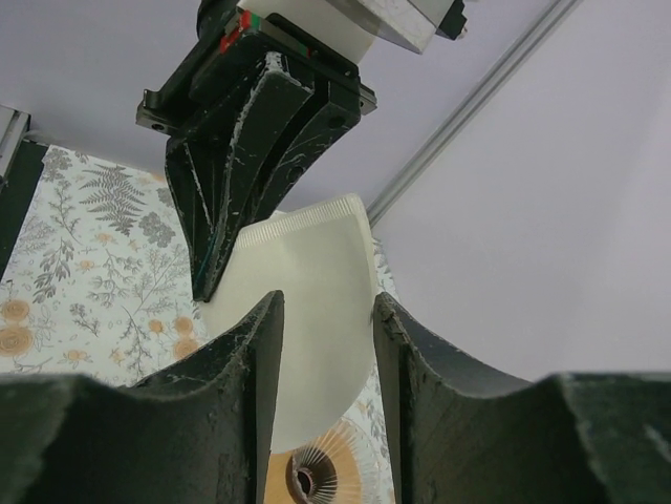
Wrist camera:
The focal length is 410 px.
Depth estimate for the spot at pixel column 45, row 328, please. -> 50.1 centimeters or so.
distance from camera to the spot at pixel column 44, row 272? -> 54.1 centimeters, roughly.
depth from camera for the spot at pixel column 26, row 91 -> I'd estimate 65.1 centimeters.
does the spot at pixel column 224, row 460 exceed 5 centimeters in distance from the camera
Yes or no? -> yes
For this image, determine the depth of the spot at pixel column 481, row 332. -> About 74.2 centimeters.
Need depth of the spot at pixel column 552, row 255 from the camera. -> It's roughly 66.2 centimeters from the lens.
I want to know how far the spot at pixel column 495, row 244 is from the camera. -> Around 75.3 centimeters.
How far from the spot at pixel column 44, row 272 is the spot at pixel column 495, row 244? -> Straight line: 71.5 centimeters.
